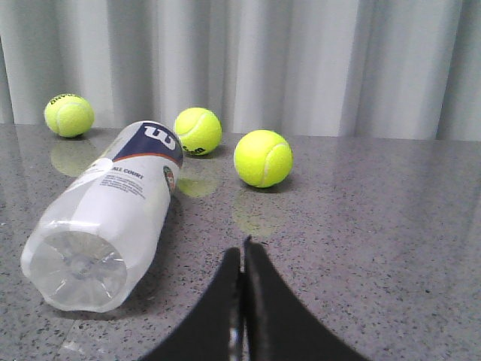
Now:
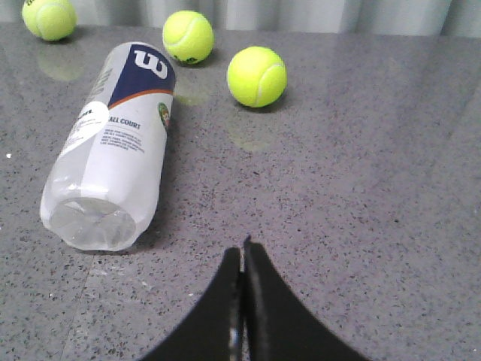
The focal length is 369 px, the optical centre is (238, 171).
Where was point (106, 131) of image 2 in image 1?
[107, 177]
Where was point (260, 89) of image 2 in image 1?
[266, 166]
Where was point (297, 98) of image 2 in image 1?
[303, 182]
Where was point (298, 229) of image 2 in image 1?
[316, 298]
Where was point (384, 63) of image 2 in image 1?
[386, 158]
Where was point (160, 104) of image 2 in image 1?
[166, 167]
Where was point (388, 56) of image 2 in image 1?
[389, 153]
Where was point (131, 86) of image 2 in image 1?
[138, 148]
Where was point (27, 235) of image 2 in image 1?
[2, 297]
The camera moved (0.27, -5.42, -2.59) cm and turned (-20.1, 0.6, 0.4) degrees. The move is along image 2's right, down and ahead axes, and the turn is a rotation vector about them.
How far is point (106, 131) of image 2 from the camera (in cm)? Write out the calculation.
Same point in image 1: (107, 177)
Lens distortion: small
Without the rotation = (107, 177) rotated by (20.1, -0.6, -0.4) degrees = (94, 44)
Parallax in y = 44 − 131 = -87 px
Pixels from centre = 44 − 171 = -127 px
Depth = (focal length × move down − pixels from centre × move ahead) / parallax = (369 × (-5.42) − (-127) × (-2.59)) / (-87) = (-1999.98 − 328.93) / (-87) = -2328.91 / (-87) = 26.8 cm
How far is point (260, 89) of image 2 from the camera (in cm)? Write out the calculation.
Same point in image 1: (266, 166)
Lens distortion: small
Without the rotation = (266, 166) rotated by (20.1, -0.6, -0.4) degrees = (263, 30)
Parallax in y = 30 − 89 = -59 px
Pixels from centre = 30 − 171 = -141 px
Depth = (focal length × move down − pixels from centre × move ahead) / parallax = (369 × (-5.42) − (-141) × (-2.59)) / (-59) = (-1999.98 − 365.19) / (-59) = -2365.17 / (-59) = 40.1 cm
